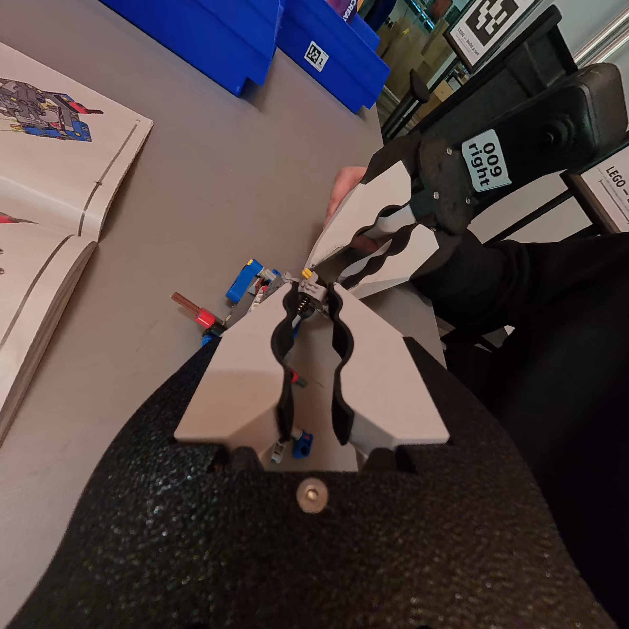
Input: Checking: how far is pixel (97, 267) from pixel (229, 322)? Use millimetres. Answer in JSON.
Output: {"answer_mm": 79}
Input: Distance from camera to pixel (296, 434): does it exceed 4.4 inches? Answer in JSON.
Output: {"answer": true}
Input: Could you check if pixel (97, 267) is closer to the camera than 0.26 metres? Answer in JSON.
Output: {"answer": true}
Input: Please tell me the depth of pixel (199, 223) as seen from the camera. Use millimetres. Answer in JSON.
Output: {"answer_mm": 198}
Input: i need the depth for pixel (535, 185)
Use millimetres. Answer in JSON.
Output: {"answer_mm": 2366}
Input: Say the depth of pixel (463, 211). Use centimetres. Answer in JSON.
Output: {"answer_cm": 20.5}
